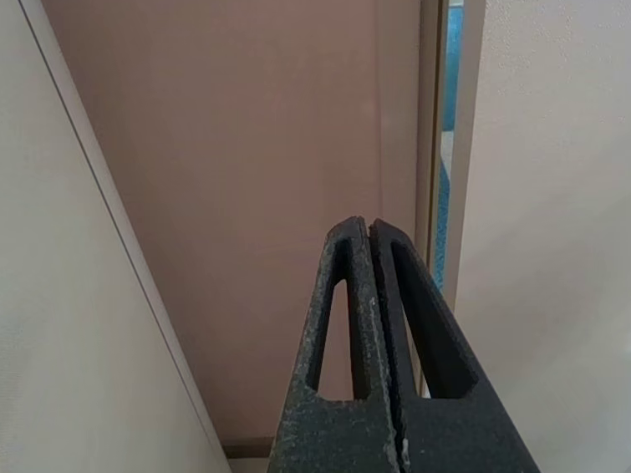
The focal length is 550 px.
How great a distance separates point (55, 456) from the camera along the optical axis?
0.372 m

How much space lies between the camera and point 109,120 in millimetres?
555

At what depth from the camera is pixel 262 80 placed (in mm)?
535

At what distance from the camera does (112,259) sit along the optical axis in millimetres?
493

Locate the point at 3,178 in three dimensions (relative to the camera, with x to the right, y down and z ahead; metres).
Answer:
(-0.201, -0.037, 0.351)

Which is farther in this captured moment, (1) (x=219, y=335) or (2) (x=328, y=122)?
(1) (x=219, y=335)

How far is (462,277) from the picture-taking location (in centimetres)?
50.6

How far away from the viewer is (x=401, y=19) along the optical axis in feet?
1.653

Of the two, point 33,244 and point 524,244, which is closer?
point 33,244

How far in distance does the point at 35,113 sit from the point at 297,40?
23.8 cm

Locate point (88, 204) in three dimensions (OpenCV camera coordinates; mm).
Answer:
(-192, -27, 461)

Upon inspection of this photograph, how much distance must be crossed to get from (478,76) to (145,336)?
1.299 feet

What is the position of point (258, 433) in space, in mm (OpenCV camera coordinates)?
(-97, 336, 913)

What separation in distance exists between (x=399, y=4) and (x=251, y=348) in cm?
49.6

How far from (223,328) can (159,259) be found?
0.469 feet

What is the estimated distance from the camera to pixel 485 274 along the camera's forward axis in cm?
50.5

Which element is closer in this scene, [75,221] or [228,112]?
[75,221]

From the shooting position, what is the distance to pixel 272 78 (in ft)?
1.752

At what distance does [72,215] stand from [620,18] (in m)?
0.424

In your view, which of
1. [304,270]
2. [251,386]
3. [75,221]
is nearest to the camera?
[75,221]

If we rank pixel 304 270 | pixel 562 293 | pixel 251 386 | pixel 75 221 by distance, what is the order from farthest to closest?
pixel 251 386, pixel 304 270, pixel 562 293, pixel 75 221

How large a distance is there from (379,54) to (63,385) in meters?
0.395

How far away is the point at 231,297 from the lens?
2.339 ft
